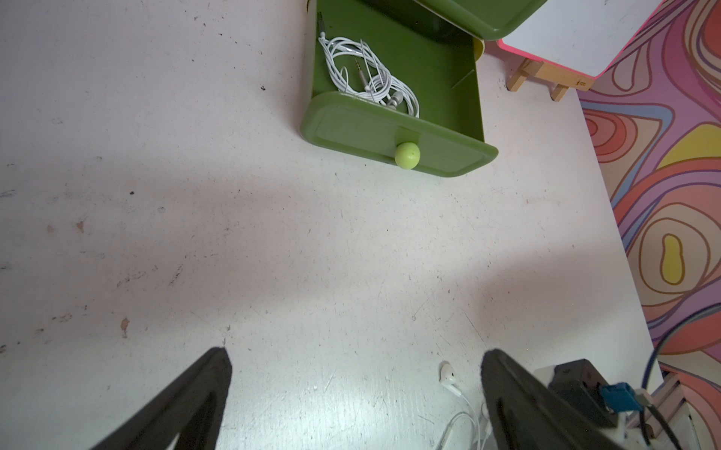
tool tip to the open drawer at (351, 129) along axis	0.156m
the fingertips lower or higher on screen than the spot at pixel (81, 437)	higher
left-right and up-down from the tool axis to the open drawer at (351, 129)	left: 0.008m and up: 0.057m
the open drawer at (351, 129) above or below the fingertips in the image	above
